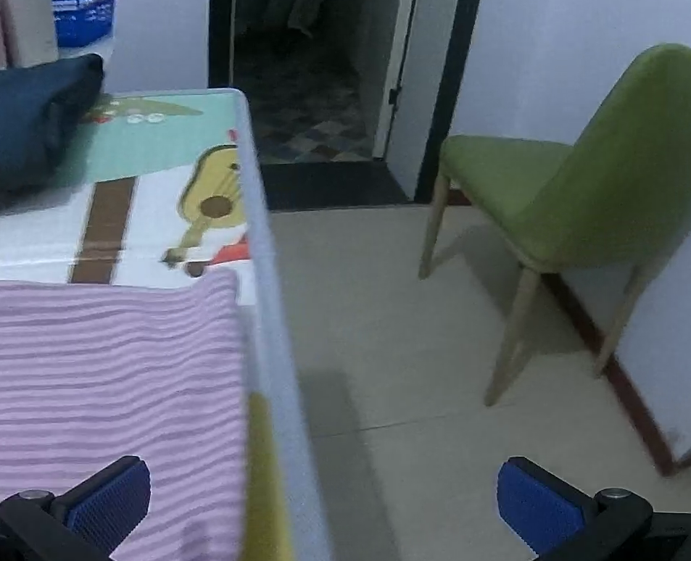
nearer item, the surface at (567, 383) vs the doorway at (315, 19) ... the surface at (567, 383)
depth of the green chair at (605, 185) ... 0.82m
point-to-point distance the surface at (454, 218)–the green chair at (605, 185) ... 0.96m
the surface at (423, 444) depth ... 1.13m
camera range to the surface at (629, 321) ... 1.22m
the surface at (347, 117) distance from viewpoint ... 2.30m
